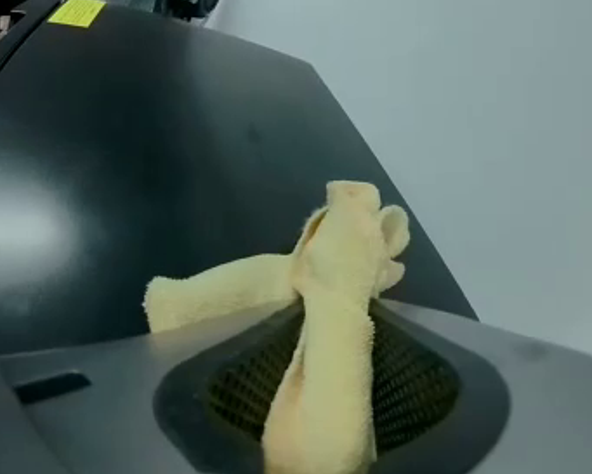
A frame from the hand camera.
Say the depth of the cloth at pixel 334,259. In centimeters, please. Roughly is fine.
Looks like 11cm.
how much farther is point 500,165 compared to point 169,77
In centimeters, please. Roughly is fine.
Estimated 15cm.
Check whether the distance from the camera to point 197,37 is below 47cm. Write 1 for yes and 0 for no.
1
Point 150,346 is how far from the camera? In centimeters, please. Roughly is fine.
About 7cm.
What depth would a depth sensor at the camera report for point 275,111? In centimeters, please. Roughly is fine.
Around 25cm.
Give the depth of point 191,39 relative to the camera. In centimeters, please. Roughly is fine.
Maybe 25cm.
